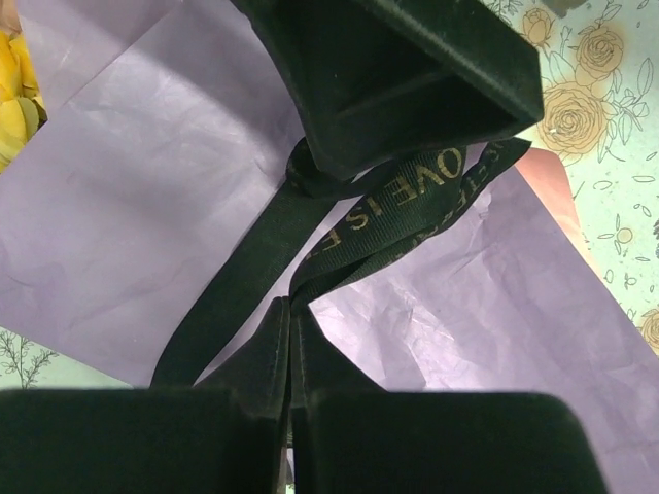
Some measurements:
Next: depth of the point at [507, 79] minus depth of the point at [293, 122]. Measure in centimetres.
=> -10.3 centimetres
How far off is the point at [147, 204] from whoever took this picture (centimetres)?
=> 19.0 centimetres
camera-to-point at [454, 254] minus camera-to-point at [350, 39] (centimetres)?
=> 10.4 centimetres
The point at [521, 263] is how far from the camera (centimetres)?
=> 20.4 centimetres
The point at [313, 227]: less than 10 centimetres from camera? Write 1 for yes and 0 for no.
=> 0
